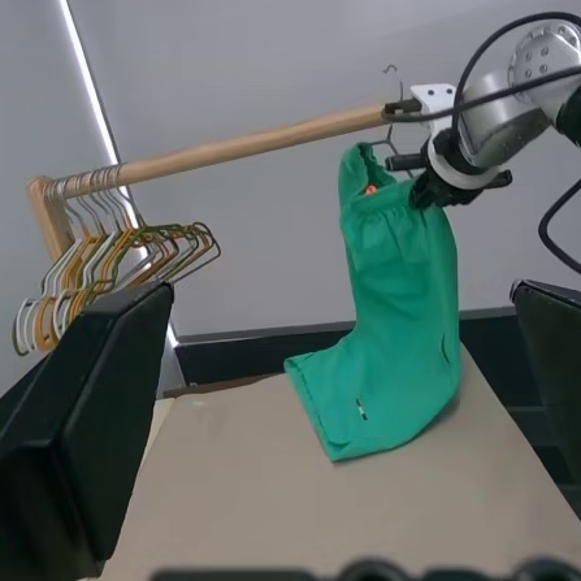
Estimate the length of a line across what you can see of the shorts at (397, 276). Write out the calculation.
Real span ≈ 28.2 cm
Opposite edges: (348, 459), (427, 171)
Span in pixels = √((427 - 348)² + (459 - 171)²) = 299 px
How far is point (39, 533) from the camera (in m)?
0.06
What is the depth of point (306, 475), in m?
0.47
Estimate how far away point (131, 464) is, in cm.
8.0
